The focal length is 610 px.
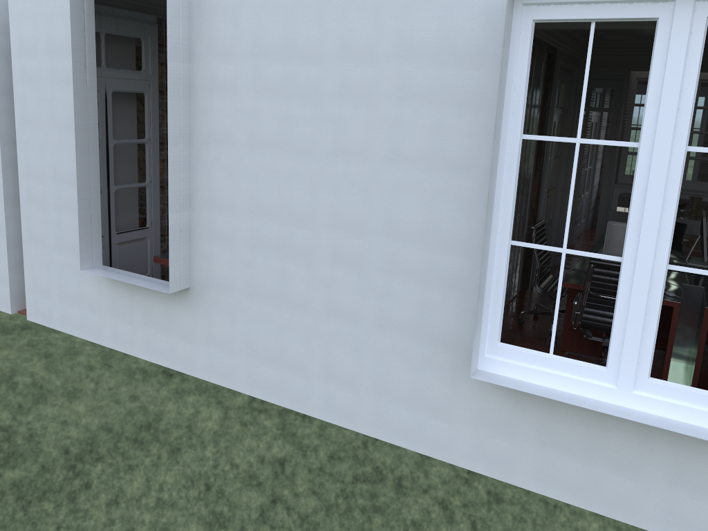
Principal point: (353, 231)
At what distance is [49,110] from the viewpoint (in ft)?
16.3

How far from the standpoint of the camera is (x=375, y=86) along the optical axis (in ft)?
11.6

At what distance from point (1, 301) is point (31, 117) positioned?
183 centimetres

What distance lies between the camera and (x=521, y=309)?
658 centimetres

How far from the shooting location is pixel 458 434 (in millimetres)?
3621

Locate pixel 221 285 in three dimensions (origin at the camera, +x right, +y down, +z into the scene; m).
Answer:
(-0.94, 0.38, 4.35)

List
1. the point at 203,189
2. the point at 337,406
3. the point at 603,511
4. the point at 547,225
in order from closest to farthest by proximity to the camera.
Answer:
the point at 603,511
the point at 337,406
the point at 203,189
the point at 547,225

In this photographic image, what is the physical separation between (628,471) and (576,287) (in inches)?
78.3

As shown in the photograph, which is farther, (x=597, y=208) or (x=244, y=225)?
(x=597, y=208)

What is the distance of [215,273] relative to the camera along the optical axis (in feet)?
14.3

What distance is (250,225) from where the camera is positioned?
13.6ft

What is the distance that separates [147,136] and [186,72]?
82.0 inches

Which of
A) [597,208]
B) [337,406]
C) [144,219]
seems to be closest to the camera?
[337,406]

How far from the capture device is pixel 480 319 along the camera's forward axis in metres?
3.25

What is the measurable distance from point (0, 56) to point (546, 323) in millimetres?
5622

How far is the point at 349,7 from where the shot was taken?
3.54 m

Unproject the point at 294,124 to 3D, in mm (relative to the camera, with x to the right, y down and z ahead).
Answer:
(-371, -669, 3845)

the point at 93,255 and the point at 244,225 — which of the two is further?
the point at 93,255

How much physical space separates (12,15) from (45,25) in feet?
1.41

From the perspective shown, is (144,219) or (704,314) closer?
(704,314)

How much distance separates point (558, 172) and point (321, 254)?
17.4 feet

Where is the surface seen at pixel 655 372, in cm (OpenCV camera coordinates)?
(253, 118, 513)

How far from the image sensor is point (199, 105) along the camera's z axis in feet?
13.8
